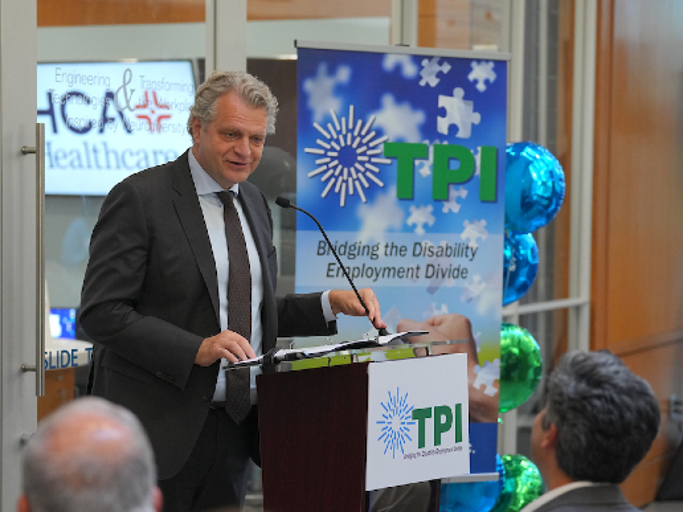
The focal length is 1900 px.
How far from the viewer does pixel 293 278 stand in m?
7.31

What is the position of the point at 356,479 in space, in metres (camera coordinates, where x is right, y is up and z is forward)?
(0.03, -0.42, 3.58)

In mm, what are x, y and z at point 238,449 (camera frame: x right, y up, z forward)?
(-233, -440, 4321)

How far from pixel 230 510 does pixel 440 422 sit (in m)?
0.59

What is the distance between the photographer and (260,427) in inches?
148

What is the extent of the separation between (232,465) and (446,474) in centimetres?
64

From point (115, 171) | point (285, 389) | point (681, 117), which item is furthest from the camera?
point (681, 117)

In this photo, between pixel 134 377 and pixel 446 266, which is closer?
pixel 134 377

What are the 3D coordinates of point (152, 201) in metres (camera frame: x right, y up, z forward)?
(-0.41, 0.12, 4.15)

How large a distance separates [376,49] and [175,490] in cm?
264

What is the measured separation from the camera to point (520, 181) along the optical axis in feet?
24.9

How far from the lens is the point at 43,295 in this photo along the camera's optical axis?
16.2ft

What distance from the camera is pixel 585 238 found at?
10466 millimetres

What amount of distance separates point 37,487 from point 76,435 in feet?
0.20

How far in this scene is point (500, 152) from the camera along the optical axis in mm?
6792

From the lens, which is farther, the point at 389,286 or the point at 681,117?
the point at 681,117

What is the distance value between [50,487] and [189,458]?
2415mm

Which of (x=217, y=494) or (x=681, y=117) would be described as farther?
(x=681, y=117)

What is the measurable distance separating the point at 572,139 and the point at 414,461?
6.91 meters

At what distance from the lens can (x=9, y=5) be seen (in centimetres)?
515

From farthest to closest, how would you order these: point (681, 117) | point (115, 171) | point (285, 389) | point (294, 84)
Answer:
1. point (681, 117)
2. point (294, 84)
3. point (115, 171)
4. point (285, 389)

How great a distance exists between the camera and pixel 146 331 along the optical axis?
12.8ft

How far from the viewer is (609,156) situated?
10.4 meters
